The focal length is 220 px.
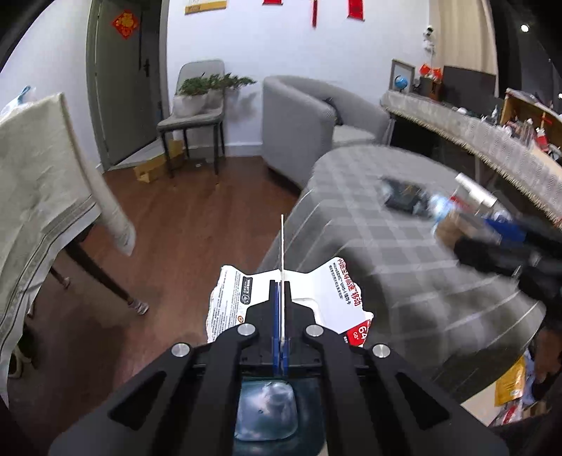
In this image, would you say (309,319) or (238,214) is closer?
(309,319)

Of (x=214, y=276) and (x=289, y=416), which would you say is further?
(x=214, y=276)

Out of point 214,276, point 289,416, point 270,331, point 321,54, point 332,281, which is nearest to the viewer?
point 270,331

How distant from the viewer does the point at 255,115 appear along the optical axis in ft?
4.871

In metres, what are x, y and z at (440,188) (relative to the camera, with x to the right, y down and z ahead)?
(0.298, -0.081, 0.310)

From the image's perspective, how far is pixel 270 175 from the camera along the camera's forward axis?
1.422 m

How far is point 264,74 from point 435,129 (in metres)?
1.224

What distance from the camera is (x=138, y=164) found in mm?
1645

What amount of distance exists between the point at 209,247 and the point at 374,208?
0.789m

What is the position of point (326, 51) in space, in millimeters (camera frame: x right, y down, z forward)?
(353, -1351, 1153)

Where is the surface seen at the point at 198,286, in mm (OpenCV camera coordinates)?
(-300, 199, 747)

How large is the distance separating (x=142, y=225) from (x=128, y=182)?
2.320ft

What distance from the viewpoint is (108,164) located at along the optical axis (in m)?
1.598

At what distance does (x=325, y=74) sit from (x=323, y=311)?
1.734m

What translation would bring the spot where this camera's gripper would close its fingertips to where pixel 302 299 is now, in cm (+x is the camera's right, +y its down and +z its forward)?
(1.5, 0.7, 0.1)

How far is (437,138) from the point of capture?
4.397ft

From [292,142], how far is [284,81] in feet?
1.771

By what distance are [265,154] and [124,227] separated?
1002 mm

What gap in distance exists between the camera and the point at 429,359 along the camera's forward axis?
0.415ft

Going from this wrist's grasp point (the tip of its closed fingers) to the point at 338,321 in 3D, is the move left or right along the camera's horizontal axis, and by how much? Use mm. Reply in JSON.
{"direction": "right", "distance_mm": 34}

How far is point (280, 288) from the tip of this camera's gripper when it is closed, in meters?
0.021

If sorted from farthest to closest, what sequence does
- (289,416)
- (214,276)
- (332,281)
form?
1. (214,276)
2. (289,416)
3. (332,281)

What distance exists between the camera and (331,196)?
9.86 inches

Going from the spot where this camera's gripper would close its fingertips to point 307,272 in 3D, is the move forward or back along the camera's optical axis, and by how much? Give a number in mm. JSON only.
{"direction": "forward", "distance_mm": 116}

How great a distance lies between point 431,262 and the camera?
0.569ft

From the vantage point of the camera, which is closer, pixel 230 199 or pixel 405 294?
pixel 405 294

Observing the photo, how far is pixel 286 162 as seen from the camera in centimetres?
113.3
